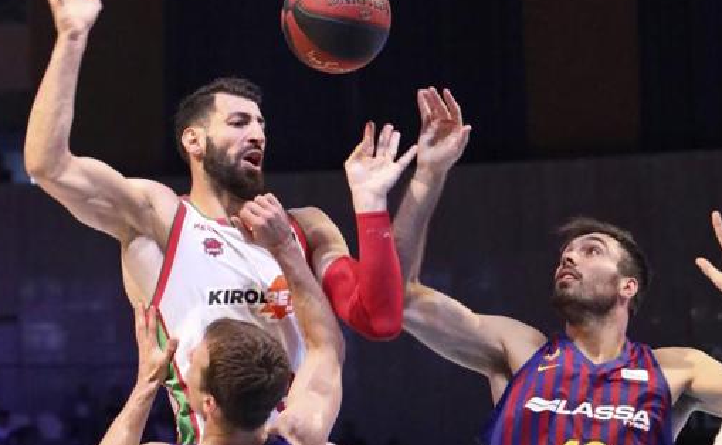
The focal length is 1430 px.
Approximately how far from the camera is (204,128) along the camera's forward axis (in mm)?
4636

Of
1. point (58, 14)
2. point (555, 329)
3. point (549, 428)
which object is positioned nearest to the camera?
point (58, 14)

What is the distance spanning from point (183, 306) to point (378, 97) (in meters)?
9.79

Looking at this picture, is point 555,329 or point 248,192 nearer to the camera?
point 248,192

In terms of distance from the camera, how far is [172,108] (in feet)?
46.4

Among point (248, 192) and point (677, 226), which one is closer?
point (248, 192)

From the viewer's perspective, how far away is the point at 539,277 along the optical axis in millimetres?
13459

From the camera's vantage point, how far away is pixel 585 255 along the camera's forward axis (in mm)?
5309

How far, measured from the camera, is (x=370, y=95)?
46.2ft

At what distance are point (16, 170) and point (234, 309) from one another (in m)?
11.3

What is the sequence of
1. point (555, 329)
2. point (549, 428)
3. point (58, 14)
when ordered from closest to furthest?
point (58, 14) < point (549, 428) < point (555, 329)

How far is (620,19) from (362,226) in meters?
10.2

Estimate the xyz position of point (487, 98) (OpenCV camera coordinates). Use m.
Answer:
(1.24, -1.22, 14.00)

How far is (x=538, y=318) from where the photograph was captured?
13.4 m

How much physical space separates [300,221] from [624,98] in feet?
31.8

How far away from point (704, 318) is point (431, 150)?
8.77m

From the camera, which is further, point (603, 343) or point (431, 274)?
point (431, 274)

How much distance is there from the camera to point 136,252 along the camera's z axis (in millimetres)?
4468

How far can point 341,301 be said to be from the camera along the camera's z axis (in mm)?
4405

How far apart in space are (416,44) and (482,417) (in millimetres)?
3713

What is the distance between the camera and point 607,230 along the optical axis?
17.8 feet

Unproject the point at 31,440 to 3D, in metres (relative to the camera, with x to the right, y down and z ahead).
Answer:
(-2.80, 1.85, 12.09)

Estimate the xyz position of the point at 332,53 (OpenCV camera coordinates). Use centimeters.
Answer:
(-10, -59, 497)
